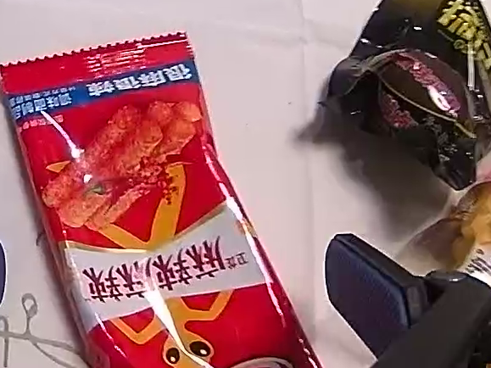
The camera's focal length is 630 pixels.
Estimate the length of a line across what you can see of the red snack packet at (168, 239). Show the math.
Physical size ≈ 5.3 cm
Endpoints: (61, 272), (245, 217)
Size in the image = √((245 - 61)² + (272 - 217)²) = 192 px
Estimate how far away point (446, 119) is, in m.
0.189
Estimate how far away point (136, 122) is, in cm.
19.1
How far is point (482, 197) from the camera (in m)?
0.182
